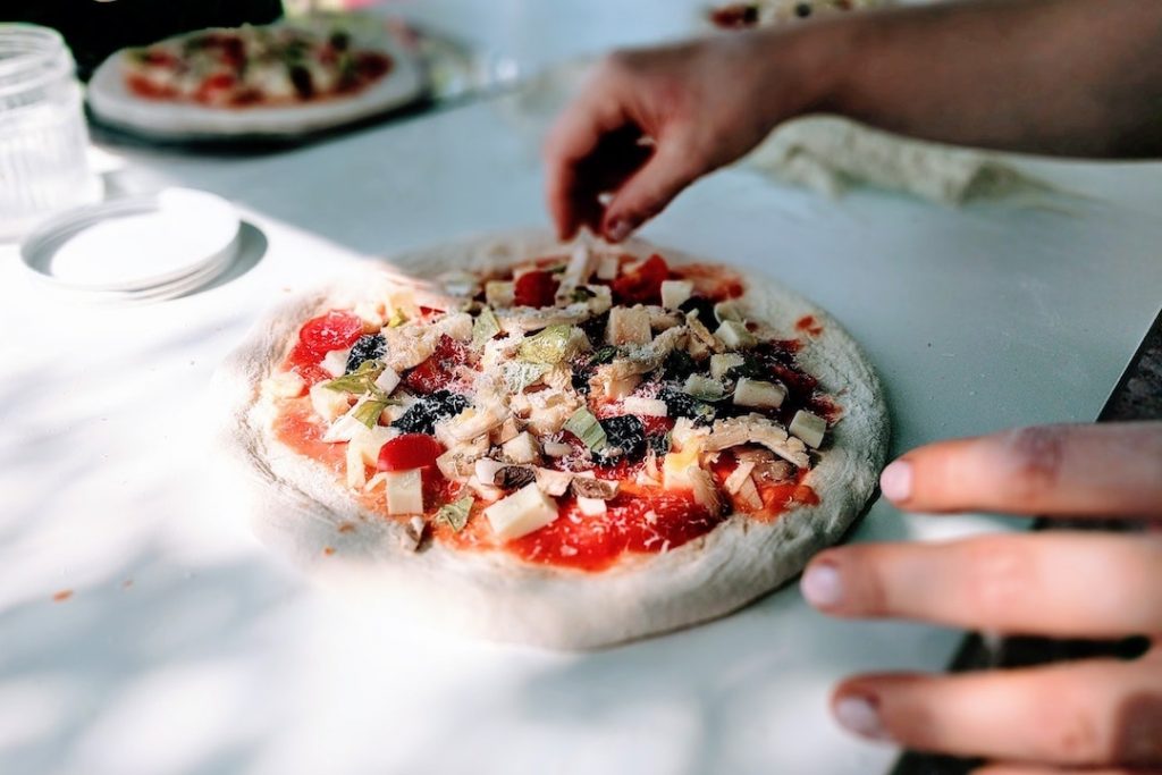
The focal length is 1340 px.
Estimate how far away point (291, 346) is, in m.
0.613
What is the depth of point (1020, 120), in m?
0.644
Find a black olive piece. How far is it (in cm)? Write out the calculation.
Location: (430, 412)
Edges: (393, 427), (465, 396)
Size in the image = sqrt((465 - 393)**2 + (427 - 396)**2) = 78 px
True size ~ 3.2 cm
Distance = focal length * true size / size in the image = 1340 * 3.2 / 78 = 55.0 cm
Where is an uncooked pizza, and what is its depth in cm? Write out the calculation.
Location: (558, 438)
Edges: (228, 429), (883, 443)
Size in the image = sqrt((883 - 228)**2 + (443 - 429)**2) = 655 px
True size ~ 26.6 cm
Distance = focal length * true size / size in the image = 1340 * 26.6 / 655 = 54.4 cm
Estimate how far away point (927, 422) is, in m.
0.584
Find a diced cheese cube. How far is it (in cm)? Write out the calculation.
Location: (521, 513)
Edges: (488, 523), (554, 500)
Size in the image = sqrt((554 - 488)**2 + (523 - 500)**2) = 70 px
True size ~ 2.6 cm
Distance = focal length * true size / size in the image = 1340 * 2.6 / 70 = 49.8 cm
